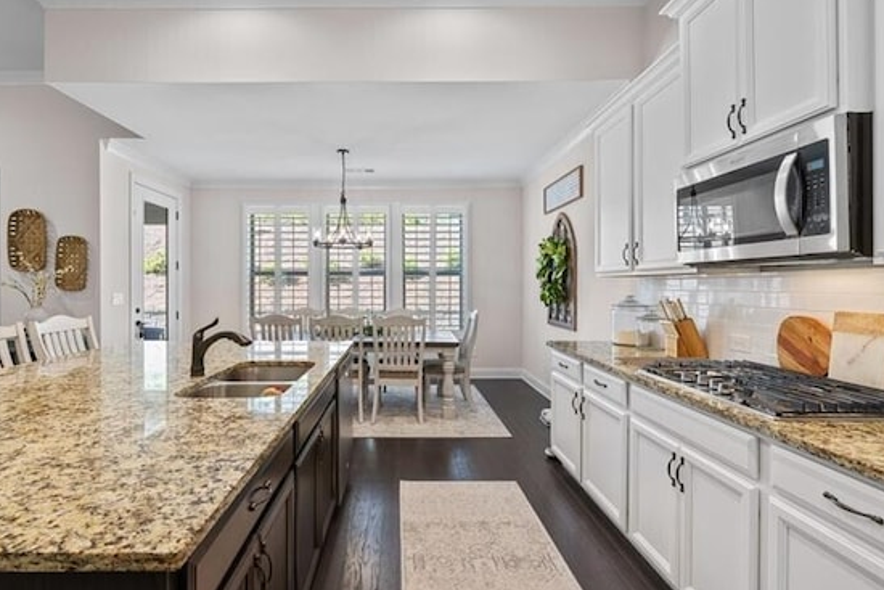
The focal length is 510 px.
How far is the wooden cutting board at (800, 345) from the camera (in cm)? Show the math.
Edges: (803, 315), (804, 373)
Actual size ≈ 23.8 cm
Size in pixels = √((804 − 803)² + (373 − 315)²) = 58 px
Depth = focal length × actual size / size in pixels = 510 × 23.8 / 58 = 209.3 cm
